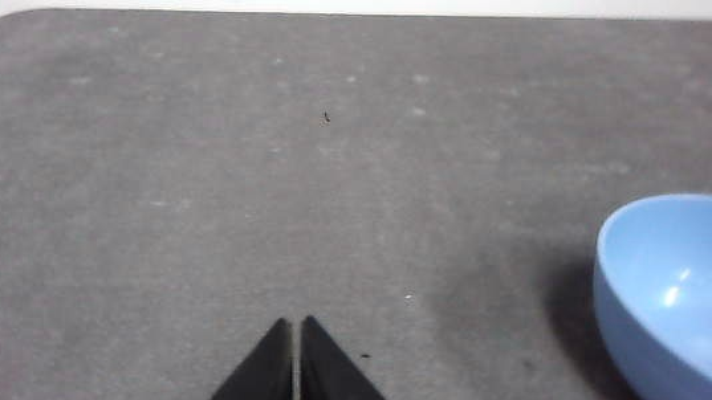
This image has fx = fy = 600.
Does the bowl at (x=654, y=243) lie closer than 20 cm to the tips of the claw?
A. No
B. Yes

A.

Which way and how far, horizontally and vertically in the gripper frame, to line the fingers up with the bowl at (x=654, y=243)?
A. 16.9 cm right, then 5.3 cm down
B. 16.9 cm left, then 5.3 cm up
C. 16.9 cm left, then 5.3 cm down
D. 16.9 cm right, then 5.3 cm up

A.

